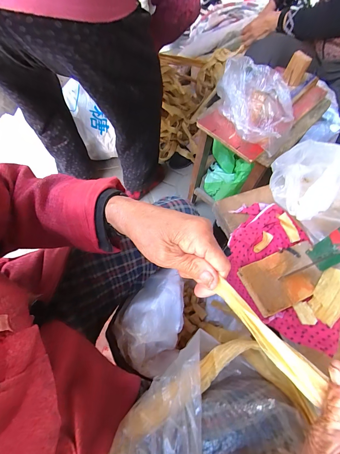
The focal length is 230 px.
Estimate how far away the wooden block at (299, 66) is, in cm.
60.4
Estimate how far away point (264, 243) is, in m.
0.396
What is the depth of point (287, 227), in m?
0.399
